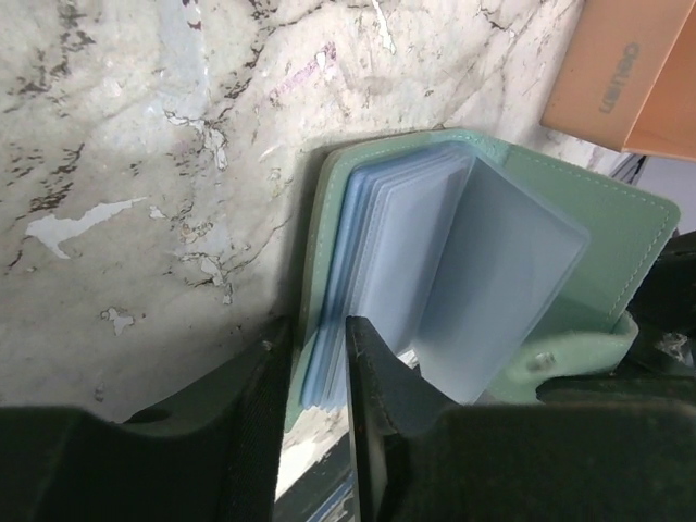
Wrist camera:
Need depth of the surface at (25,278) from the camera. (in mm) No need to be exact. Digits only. 81
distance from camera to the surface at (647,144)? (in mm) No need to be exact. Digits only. 247
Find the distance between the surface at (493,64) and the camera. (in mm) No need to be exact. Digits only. 178
